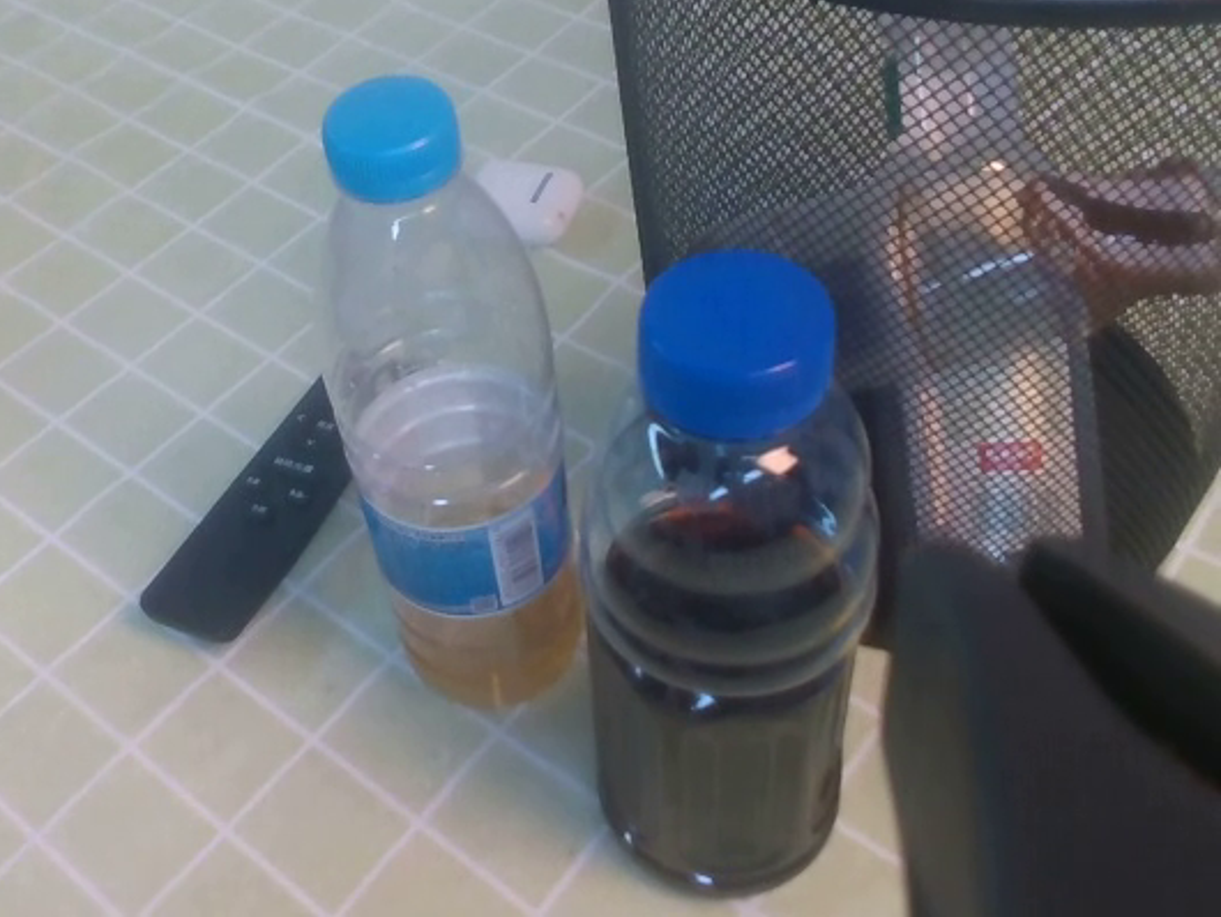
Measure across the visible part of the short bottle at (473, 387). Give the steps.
Real span: about 6.0 cm
Edge pixels: (335, 405), (553, 377)
Span in the image = sqrt((553 - 335)^2 + (405 - 377)^2) = 220 px
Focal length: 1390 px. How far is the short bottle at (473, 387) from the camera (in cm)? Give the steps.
Depth = focal length * real span / span in the image = 1390 * 6.0 / 220 = 37.9 cm
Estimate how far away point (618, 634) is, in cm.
34.9
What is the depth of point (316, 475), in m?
0.549
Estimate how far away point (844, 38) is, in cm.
30.6
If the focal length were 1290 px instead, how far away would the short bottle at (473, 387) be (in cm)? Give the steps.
Depth = focal length * real span / span in the image = 1290 * 6.0 / 220 = 35.2 cm
